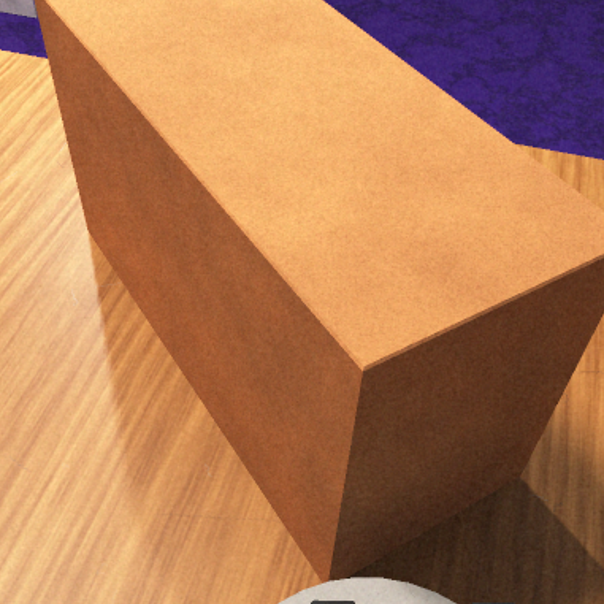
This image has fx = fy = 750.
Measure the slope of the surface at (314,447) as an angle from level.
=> 90°
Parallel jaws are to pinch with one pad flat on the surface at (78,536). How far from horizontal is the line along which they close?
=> 90°
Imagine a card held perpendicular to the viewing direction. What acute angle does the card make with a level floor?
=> 45°
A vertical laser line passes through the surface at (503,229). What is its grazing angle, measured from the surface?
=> 90°
